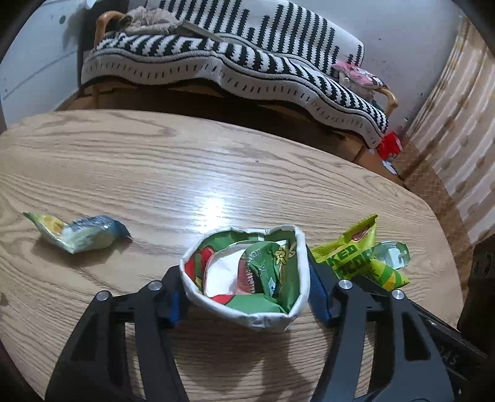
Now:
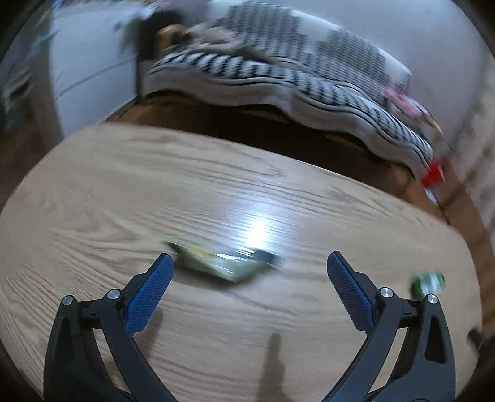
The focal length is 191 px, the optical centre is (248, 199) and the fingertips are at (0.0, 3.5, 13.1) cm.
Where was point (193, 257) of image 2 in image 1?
[43, 229]
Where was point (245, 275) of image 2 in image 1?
[85, 246]
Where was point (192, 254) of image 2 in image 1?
[42, 226]
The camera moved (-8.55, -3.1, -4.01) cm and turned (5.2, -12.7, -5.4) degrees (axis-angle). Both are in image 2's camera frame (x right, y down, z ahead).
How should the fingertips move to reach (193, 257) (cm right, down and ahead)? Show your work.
Match in image 1: (43, 229)
Lens distortion: too large to triangulate
Depth ≈ 14.5 cm
Right of the camera ≈ -4.5 cm
Down from the camera ≈ 4.7 cm
Offset = (right, down, depth) - fingertips = (-4.5, 4.7, 14.5) - (0.0, 3.5, 13.1) = (-4.5, 1.2, 1.4) cm
Between the fingers? maybe
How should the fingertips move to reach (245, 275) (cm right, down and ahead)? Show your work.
Match in image 1: (85, 246)
Lens distortion: too large to triangulate
Depth ≈ 15.8 cm
Right of the camera ≈ -0.2 cm
Down from the camera ≈ 6.6 cm
Offset = (right, down, depth) - fingertips = (-0.2, 6.6, 15.8) - (0.0, 3.5, 13.1) = (-0.2, 3.1, 2.7) cm
Between the fingers? no
